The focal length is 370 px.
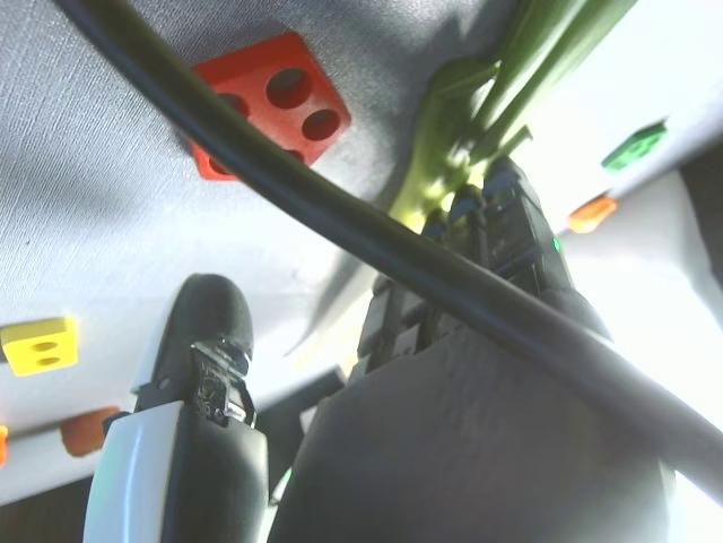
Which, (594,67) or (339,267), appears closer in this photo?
(594,67)

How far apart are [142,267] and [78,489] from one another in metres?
0.68

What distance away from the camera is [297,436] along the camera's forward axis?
0.77 m

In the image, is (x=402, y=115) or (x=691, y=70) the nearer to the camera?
(x=402, y=115)

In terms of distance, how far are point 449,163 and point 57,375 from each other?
0.823 feet

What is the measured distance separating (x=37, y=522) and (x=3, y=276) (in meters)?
0.67

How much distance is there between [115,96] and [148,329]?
16.1cm

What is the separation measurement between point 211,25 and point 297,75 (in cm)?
2.5

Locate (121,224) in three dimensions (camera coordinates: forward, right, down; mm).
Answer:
(130, -93, -20)

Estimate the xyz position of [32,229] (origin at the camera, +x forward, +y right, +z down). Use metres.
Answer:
(0.114, -0.111, -0.017)

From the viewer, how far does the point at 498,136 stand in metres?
0.15

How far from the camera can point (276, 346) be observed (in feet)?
1.25

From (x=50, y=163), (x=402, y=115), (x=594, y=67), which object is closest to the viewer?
(x=50, y=163)

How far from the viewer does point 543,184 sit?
28.5 centimetres

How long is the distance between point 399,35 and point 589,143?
0.642ft

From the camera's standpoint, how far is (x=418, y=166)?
0.17m

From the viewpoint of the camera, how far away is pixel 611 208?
40.2 cm

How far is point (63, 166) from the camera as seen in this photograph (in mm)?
100

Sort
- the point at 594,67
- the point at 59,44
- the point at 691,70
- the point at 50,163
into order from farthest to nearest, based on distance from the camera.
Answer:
1. the point at 691,70
2. the point at 594,67
3. the point at 50,163
4. the point at 59,44

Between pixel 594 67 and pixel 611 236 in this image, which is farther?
pixel 611 236

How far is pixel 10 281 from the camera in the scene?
0.13 m

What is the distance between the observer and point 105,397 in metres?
0.28

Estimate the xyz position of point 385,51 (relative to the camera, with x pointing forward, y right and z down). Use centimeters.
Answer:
(11.3, 0.1, -7.1)
